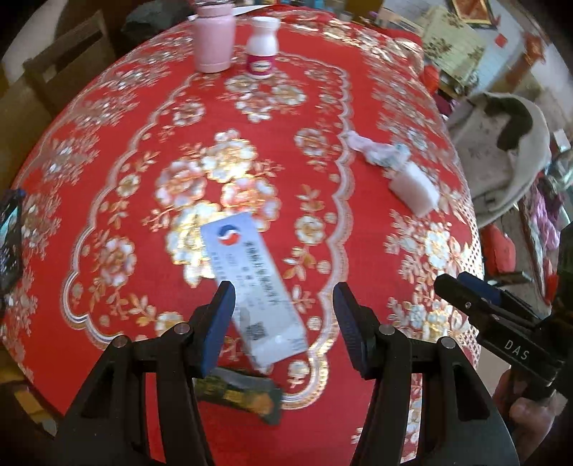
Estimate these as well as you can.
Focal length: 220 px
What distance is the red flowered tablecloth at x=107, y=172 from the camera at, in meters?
Approximately 0.192m.
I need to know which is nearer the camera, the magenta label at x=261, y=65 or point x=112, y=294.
Point x=112, y=294, I think.
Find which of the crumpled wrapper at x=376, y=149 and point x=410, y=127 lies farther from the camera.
The farther one is point x=410, y=127.
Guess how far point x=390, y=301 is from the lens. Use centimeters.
Around 19.5cm.
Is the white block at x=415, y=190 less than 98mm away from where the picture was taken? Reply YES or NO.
NO
